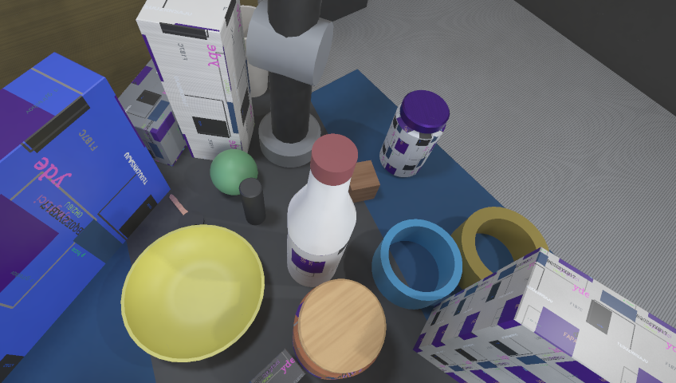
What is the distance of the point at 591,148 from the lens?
71.66 inches

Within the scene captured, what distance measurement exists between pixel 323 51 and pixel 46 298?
1.165 feet

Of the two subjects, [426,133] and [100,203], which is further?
[426,133]

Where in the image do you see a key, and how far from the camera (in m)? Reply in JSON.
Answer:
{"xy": [187, 215], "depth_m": 0.436}

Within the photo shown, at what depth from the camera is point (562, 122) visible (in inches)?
74.19

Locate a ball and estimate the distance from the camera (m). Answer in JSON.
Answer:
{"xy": [232, 170], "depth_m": 0.416}

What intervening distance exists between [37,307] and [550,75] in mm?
2405

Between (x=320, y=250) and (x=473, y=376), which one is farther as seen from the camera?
(x=473, y=376)

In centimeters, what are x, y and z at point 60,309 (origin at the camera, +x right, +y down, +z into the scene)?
(-28.3, 12.0, 36.6)

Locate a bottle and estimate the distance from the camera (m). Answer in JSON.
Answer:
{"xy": [322, 212], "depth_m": 0.271}

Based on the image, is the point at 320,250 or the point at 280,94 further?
the point at 280,94

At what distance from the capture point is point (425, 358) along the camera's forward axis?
39.5 centimetres

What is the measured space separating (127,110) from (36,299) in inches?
8.43

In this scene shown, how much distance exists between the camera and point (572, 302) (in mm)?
230

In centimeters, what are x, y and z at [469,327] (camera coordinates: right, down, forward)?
(10.3, 10.6, 28.0)

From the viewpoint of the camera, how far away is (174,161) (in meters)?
0.469

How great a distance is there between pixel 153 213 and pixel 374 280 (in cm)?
27.9

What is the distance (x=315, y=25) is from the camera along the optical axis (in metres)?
0.333

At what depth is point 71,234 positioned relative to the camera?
1.093 feet

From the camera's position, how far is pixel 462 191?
1.668 feet
